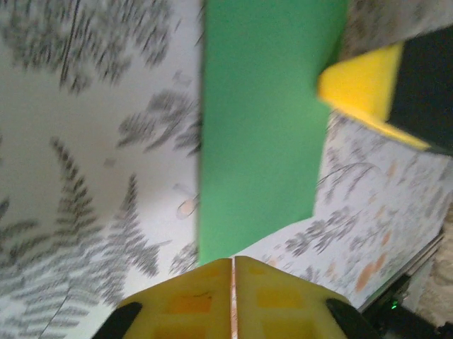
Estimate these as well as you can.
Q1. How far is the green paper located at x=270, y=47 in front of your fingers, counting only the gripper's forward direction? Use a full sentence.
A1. The approach depth from the fingertips to the green paper located at x=270, y=47 is about 7 cm.

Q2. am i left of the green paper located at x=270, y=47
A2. yes

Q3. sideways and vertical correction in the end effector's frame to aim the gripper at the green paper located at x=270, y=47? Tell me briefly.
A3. You'd move 2 cm to the right and 7 cm up.

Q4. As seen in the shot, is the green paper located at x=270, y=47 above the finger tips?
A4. Yes.

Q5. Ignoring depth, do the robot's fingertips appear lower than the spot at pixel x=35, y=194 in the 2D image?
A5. Yes.

